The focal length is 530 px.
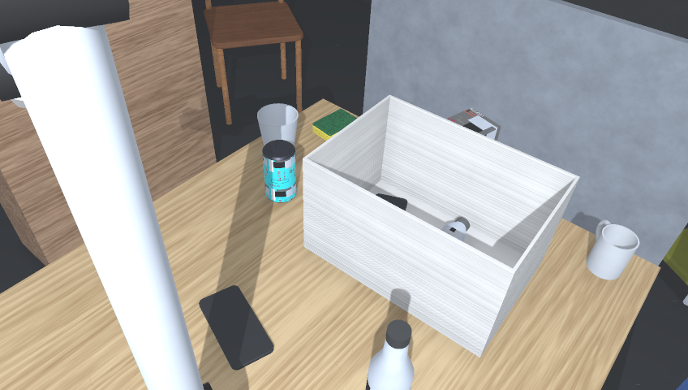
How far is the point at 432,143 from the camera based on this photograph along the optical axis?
103.3 centimetres

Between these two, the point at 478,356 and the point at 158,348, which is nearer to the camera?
the point at 158,348

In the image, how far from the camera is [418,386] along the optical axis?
832 mm

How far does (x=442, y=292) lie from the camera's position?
844mm

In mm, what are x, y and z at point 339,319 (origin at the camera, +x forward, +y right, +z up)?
(916, -8, -214)

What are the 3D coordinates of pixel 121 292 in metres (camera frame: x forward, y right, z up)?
(0.430, -0.180, -0.078)

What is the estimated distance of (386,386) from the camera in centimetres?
67.6

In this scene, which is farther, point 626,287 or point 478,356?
point 626,287

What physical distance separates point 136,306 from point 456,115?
29.45 inches

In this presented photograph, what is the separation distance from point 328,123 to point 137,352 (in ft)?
2.858

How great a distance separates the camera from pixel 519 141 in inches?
52.65

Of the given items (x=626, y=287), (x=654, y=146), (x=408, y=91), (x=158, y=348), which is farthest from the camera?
(x=408, y=91)

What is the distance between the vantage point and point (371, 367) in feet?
2.268

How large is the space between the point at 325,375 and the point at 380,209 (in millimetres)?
276

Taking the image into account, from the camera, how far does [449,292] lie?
833 mm

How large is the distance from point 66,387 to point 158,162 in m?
1.463

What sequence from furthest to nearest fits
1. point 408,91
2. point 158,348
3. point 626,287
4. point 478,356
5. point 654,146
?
point 408,91 → point 654,146 → point 626,287 → point 478,356 → point 158,348

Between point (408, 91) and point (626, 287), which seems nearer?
point (626, 287)

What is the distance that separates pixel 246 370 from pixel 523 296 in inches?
19.94

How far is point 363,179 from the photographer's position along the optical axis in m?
1.108

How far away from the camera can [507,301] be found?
0.828 metres

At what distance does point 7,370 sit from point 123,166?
66.6cm

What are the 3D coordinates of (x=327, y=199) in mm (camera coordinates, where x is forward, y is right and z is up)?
(904, -28, -8)
